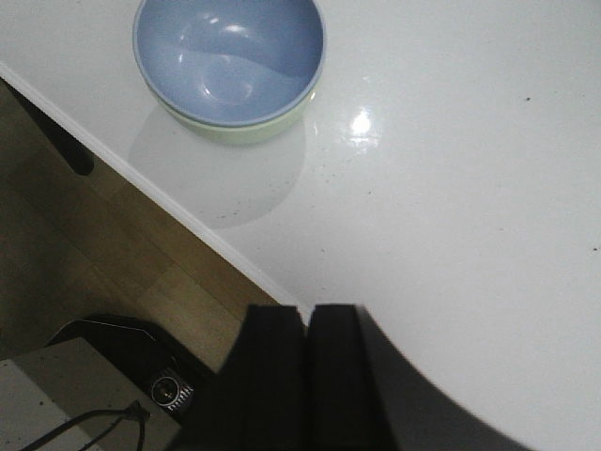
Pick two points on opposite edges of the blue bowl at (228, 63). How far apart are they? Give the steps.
True size ~ 12.7 cm
Opposite edges: (138, 63), (322, 63)
Apparent size = 322 - 138 = 184 px
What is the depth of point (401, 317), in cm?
33.3
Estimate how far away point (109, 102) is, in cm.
39.2
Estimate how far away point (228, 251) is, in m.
0.348
